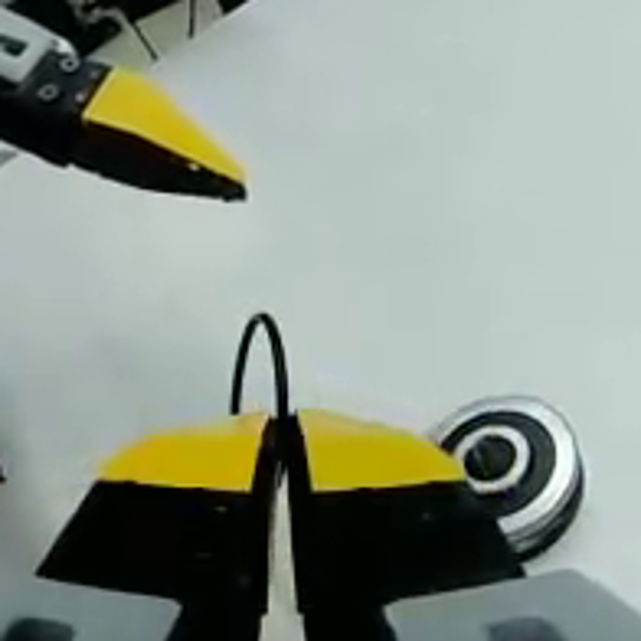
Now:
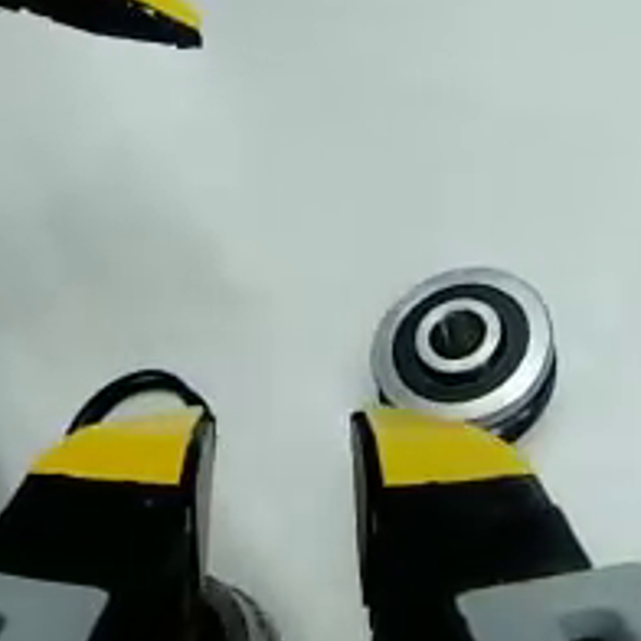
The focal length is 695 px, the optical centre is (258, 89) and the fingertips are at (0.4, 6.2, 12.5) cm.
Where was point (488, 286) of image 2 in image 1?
[517, 412]
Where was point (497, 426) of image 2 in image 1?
[530, 537]
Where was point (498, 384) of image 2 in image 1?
[529, 501]
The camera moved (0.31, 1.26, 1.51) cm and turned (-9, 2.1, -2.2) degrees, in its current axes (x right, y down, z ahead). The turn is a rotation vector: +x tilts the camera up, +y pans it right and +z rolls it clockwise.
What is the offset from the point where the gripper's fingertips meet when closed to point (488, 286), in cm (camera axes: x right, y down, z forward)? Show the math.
In image 1: (517, 412)
Lens distortion: too large to triangulate
Estimated depth ≈ 15.1 cm
Right of the camera ≈ 5.4 cm
Down from the camera ≈ 4.6 cm
Offset = (right, down, depth) - fingertips = (5.4, 4.6, 15.1) - (0.4, 6.2, 12.5) = (5.0, -1.6, 2.6) cm
Is that point where the fingertips would close? no
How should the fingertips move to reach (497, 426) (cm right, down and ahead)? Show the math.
In image 1: (530, 537)
Lens distortion: too large to triangulate
Estimated depth ≈ 12.8 cm
Right of the camera ≈ 5.0 cm
Down from the camera ≈ 7.1 cm
Offset = (right, down, depth) - fingertips = (5.0, 7.1, 12.8) - (0.4, 6.2, 12.5) = (4.6, 0.9, 0.3) cm
Is that point where the fingertips would close? maybe
